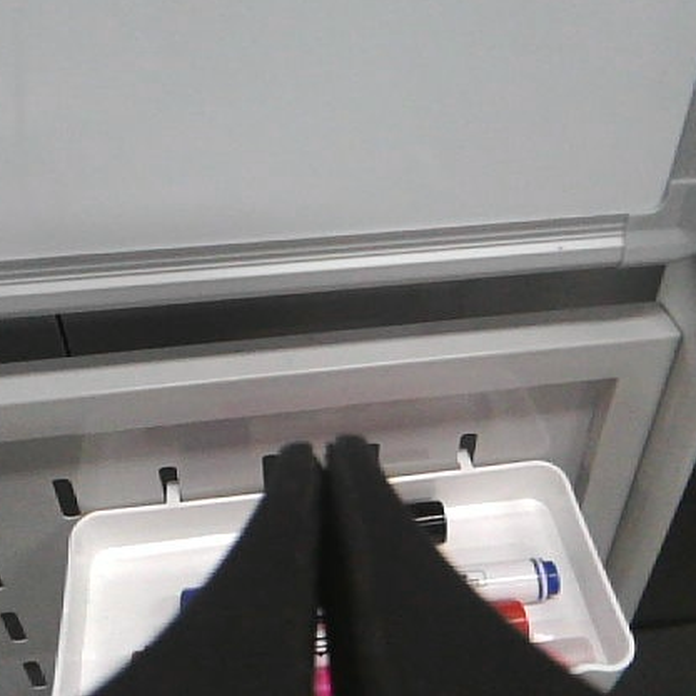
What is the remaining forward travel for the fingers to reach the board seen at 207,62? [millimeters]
Roughly 121 mm

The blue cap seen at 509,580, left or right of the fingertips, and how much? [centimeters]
7.1 cm to the right

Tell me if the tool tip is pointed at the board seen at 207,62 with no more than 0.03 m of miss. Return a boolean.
False

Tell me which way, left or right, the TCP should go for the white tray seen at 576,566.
Right

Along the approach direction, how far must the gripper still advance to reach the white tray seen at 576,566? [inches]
Roughly 6.2 in

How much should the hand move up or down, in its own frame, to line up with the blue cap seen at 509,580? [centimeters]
14.6 cm down

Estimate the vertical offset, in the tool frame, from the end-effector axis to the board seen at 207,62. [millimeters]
49 mm up

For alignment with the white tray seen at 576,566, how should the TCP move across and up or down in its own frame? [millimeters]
97 mm to the right and 144 mm down

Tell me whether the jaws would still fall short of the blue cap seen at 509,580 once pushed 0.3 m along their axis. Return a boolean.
False

